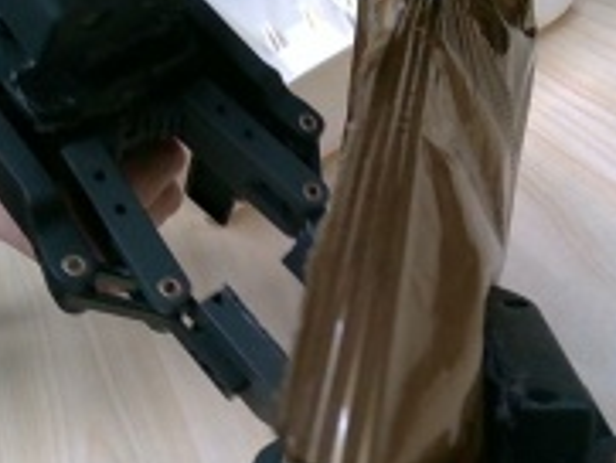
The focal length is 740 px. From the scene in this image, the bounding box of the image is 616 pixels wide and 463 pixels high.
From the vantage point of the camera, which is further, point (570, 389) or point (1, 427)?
point (1, 427)

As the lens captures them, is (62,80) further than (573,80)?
No

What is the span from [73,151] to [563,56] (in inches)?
9.29

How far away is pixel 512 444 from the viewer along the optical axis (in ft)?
0.238

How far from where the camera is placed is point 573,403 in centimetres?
7.2

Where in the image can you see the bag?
[423, 185]

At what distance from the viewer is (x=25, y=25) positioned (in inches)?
7.19

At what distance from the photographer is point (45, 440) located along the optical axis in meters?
0.306

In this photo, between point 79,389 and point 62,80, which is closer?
point 62,80

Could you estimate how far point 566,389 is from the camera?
0.245 feet

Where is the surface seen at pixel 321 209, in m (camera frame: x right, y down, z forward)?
(0.004, -0.006, 0.210)

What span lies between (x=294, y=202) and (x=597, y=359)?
10.7 cm

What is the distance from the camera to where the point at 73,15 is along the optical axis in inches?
6.94

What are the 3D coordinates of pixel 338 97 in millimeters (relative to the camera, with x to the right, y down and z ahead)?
(14, -58, 328)

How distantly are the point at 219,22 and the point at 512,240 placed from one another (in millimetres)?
131

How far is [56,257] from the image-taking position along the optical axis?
18.4 centimetres

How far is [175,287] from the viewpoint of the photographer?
0.599 ft

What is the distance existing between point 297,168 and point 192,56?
0.145 feet
